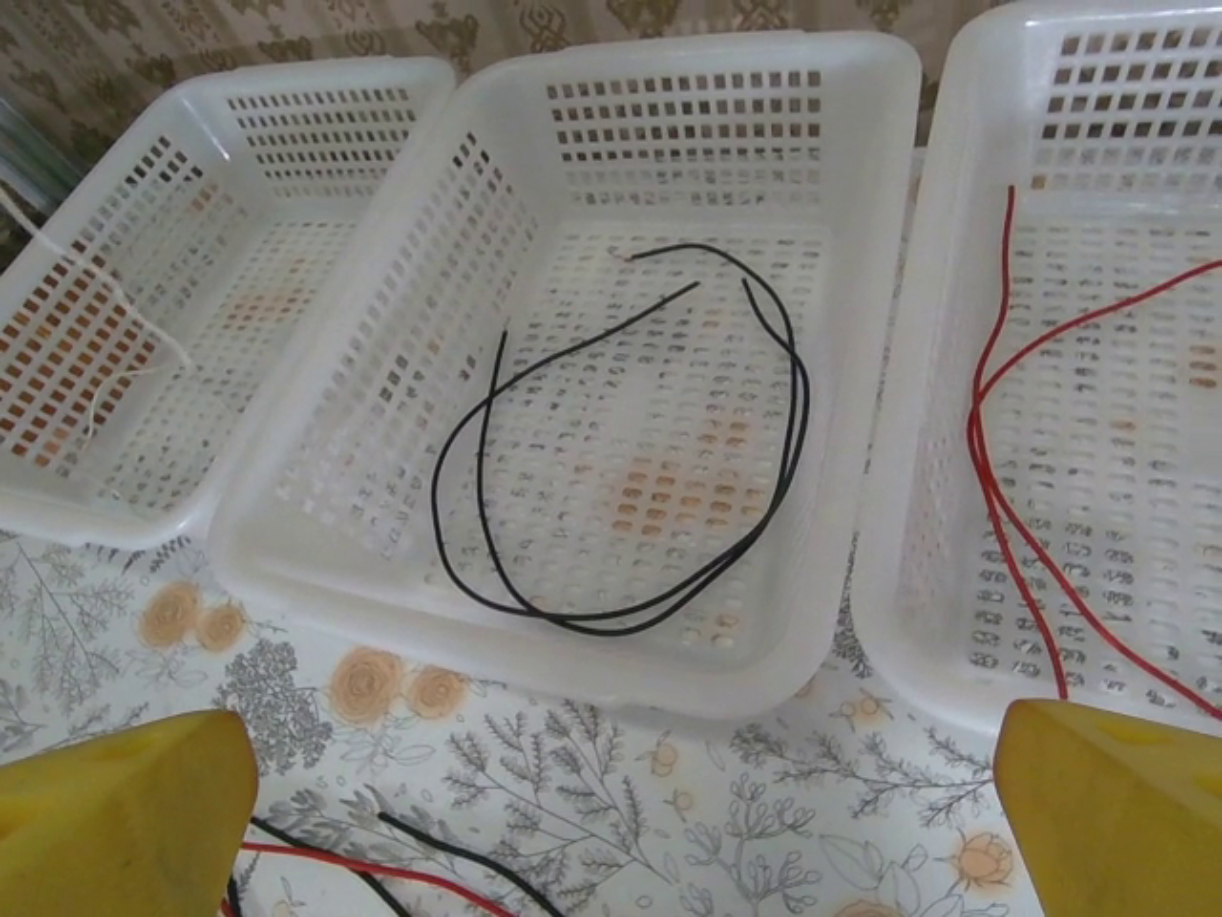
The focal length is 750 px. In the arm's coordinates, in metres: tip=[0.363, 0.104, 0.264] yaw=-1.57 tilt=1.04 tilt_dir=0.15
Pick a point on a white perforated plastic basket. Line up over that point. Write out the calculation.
White perforated plastic basket: at (1075, 104)
Spot straight below the gripper: (779, 877)
Gap right in the picture ≈ 0.201 m
Gap up in the picture ≈ 0.333 m
Picture right, in the arm's axes = (cos(yaw), sin(yaw)) = (cos(-1.57), sin(-1.57)) = (0.001, -1.000)
Picture up, in the arm's axes = (-sin(yaw), cos(yaw)) = (1.000, 0.001)
Move = gap right × picture right + gap up × picture up = 0.201 × (0.001, -1.000) + 0.333 × (1.000, 0.001) = (0.333, -0.201) m
Target = tip + move = (0.363, 0.104) + (0.333, -0.201) = (0.696, -0.097) m
Length of the move = √(0.333² + (-0.201)²) = 0.389 m
Already lined up (within 0.02 m)? 0.389 ≥ 0.02, so no
